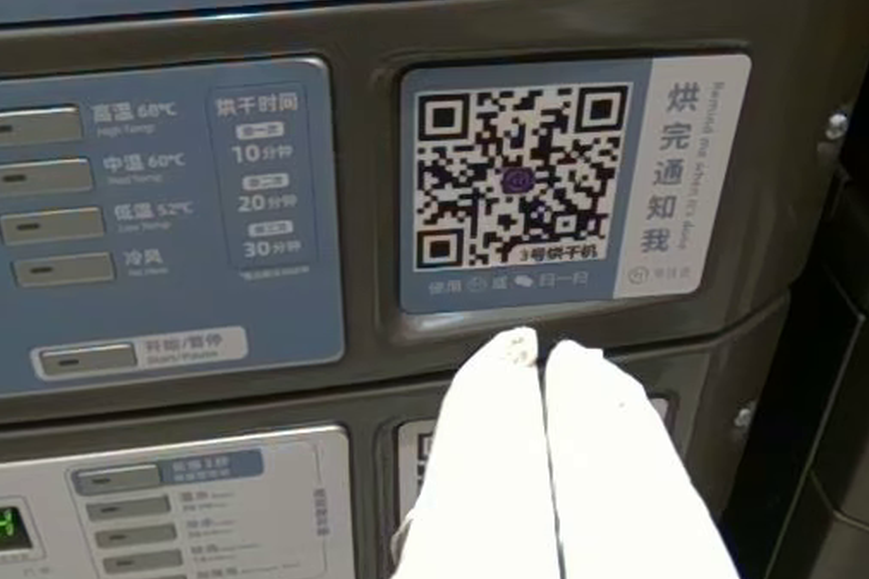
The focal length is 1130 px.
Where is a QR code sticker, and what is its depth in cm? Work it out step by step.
Position in the image: (516, 145)
Endpoints: (415, 180), (619, 174)
Apparent size = √((619 − 415)² + (180 − 174)²) = 204 px
Actual size ≈ 6.3 cm
Distance from the camera = focal length × actual size / apparent size = 1130 × 6.3 / 204 = 34.9 cm
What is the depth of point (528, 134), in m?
0.33
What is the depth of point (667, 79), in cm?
32.0
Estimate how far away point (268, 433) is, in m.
0.39
